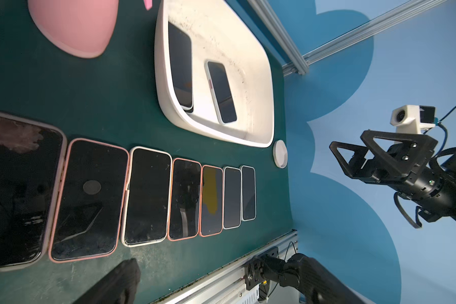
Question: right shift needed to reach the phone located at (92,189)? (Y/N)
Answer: N

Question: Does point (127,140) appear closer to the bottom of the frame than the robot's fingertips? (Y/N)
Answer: N

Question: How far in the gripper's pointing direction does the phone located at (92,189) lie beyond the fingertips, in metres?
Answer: 0.130 m

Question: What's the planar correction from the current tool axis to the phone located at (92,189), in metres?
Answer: 0.176 m to the left, 0.049 m down

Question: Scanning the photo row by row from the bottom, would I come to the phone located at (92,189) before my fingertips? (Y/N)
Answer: N

